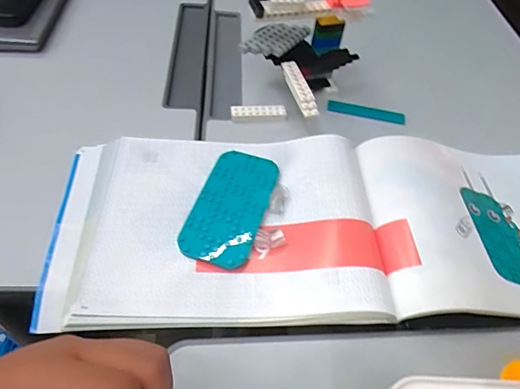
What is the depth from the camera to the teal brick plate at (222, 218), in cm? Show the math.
Edge pixels: (249, 154), (207, 263)
Physical size parallel to the image plane ≈ 10.7 cm
Apparent size = √((249 - 207)² + (263 - 154)²) = 117 px
Focal length ≈ 400 px
Distance = focal length · physical size / apparent size = 400 · 10.7 / 117 = 36.6 cm
